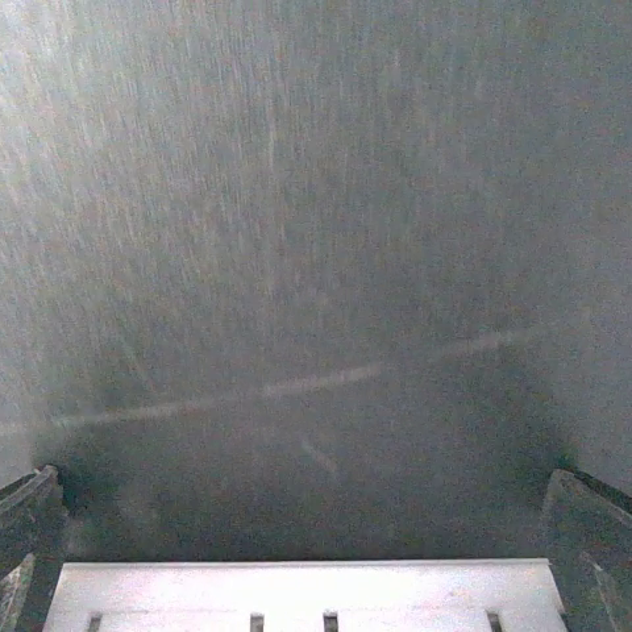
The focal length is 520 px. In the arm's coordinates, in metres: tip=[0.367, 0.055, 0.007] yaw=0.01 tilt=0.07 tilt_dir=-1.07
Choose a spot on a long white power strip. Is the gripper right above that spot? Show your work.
Long white power strip: at (474, 595)
Where the gripper would land: (304, 495)
Offset right in the picture ~ 0.033 m
Offset up in the picture ~ -0.022 m
Picture right, in the arm's axes = (cos(yaw), sin(yaw)) = (cos(0.01), sin(0.01)) = (1.000, 0.010)
Picture up, in the arm's axes = (-sin(yaw), cos(yaw)) = (-0.010, 1.000)
Move = offset right * picture right + offset up * picture up = 0.033 * (1.000, 0.010) + (-0.022) * (-0.010, 1.000) = (0.033, -0.022) m
New position = tip + move = (0.367, 0.055) + (0.033, -0.022) = (0.400, 0.033) m
Length of the move = sqrt(0.033**2 + (-0.022)**2) = 0.040 m
Lined up (within 0.02 m)? 0.040 >= 0.02, so no
